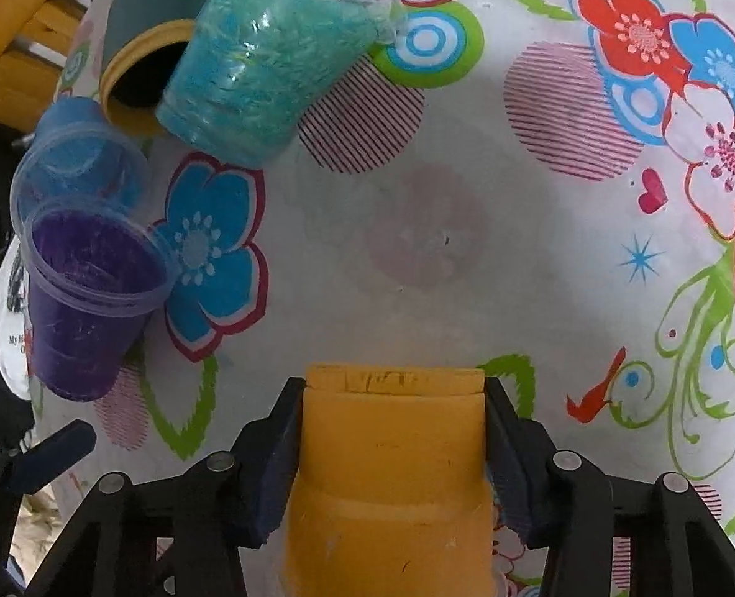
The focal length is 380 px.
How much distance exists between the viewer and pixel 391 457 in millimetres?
88

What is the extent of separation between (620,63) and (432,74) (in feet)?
0.28

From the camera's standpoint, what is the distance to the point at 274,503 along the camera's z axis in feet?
0.26

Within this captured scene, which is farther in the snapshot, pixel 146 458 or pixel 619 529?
pixel 146 458

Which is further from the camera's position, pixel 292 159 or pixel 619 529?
pixel 292 159

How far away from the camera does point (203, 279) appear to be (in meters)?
0.16

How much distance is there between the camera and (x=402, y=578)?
3.19 inches

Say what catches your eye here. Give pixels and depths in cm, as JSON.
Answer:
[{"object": "orange cup", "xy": [388, 493], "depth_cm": 8.6}, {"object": "flowered counter", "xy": [519, 212], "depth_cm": 12.7}]

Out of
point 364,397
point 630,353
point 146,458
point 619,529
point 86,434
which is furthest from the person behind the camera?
point 146,458

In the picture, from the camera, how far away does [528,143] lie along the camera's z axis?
4.94 inches

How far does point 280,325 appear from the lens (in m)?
0.15

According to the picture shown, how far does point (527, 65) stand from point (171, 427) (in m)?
0.24

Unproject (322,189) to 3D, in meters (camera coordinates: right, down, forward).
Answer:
(-0.018, -0.043, 0.148)

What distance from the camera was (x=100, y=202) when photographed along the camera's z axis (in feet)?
0.53

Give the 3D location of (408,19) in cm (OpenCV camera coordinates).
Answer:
(1.6, -12.6, 13.9)

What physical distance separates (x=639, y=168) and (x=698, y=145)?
0.119 feet

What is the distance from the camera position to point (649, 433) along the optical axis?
11.1 centimetres

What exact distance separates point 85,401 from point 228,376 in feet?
0.27
